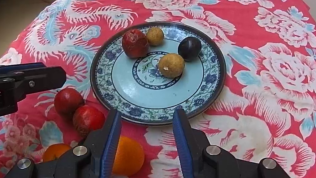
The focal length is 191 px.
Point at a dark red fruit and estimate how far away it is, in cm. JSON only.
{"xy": [135, 42], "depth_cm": 21.2}
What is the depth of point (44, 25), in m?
0.317
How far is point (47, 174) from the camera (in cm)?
6.4
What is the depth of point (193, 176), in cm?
6.7
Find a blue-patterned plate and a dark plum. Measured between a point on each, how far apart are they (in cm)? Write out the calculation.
Blue-patterned plate: pixel (129, 92), depth ≈ 19.7 cm
Dark plum: pixel (189, 48), depth ≈ 20.5 cm
Gap in the image plane ≈ 8.0 cm
Depth gap = 20.5 - 19.7 = 0.8 cm
Straight-line distance = sqrt(gap in the image plane^2 + depth gap^2) = sqrt(8.0^2 + 0.8^2) = 8.0 cm
